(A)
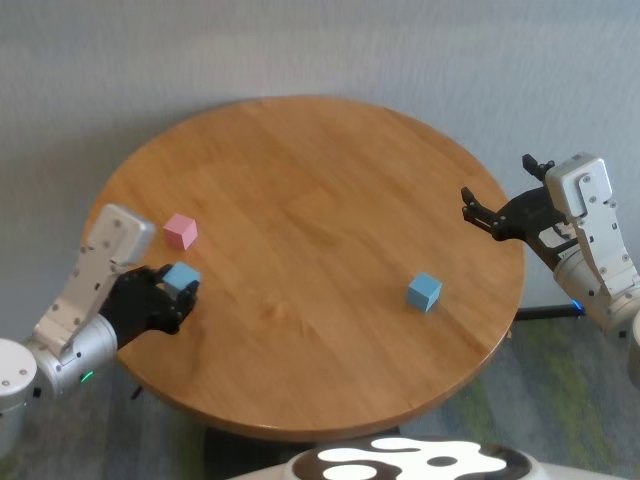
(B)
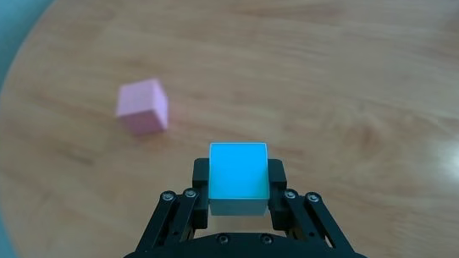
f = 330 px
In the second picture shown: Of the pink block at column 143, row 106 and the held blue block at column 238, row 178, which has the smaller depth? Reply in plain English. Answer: Of the pink block at column 143, row 106 and the held blue block at column 238, row 178, the shallower in depth is the held blue block.
